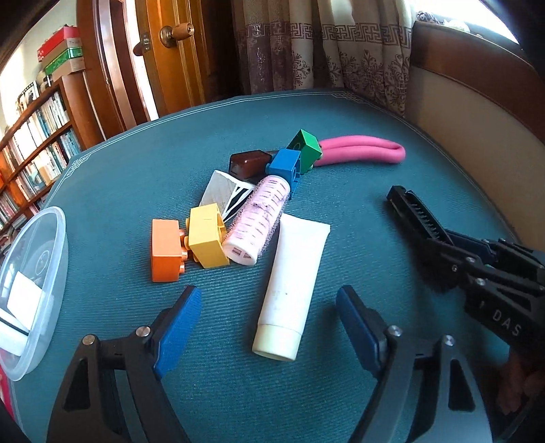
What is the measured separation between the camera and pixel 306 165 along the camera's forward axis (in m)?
0.187

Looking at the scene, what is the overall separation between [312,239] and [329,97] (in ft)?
1.349

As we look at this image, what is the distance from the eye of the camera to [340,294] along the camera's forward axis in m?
0.108

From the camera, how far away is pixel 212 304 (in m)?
0.125

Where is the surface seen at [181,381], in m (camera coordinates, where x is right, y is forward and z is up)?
(-0.051, 0.093, -0.088)

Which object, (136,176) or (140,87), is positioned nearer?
(136,176)

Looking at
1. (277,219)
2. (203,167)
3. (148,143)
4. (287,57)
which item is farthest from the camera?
(287,57)

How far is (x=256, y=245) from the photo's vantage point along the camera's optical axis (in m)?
0.127

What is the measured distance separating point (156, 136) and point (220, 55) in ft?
2.062

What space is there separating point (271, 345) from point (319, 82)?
62.1 cm

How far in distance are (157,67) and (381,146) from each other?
51.1cm

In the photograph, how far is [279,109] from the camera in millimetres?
329

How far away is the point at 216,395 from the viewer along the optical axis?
0.089 m

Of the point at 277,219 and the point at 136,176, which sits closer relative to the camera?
the point at 277,219

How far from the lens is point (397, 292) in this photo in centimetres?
11.9

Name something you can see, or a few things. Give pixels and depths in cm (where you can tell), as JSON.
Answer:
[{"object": "container", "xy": [24, 290]}, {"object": "teal tabletop", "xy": [358, 112], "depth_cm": 32.0}, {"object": "white tube", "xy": [291, 279], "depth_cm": 11.4}]

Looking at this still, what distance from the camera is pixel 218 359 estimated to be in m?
0.103

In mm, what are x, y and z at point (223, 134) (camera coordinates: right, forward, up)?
(-65, 271, 140)
